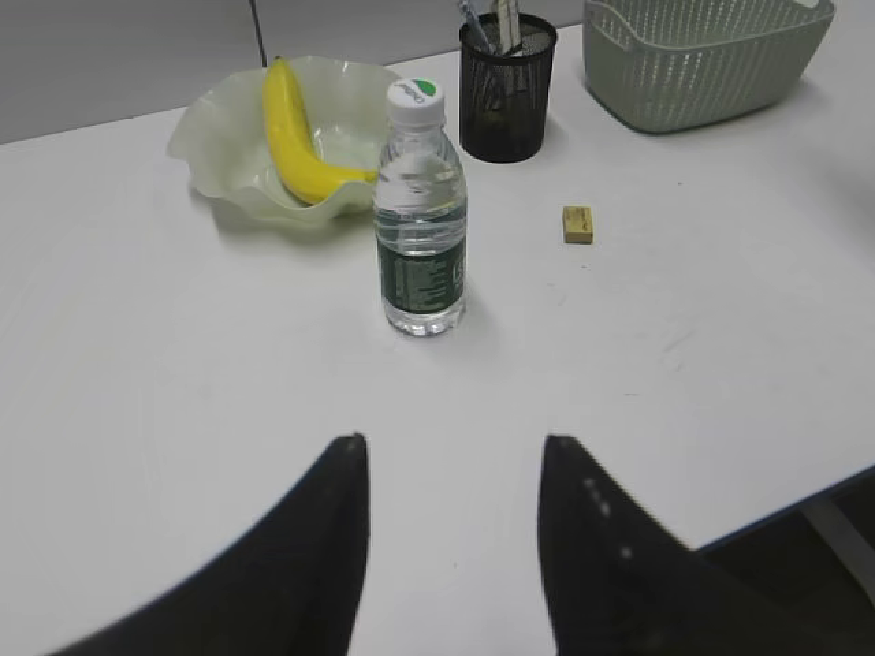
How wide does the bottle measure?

5.4 cm

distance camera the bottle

38.1 cm

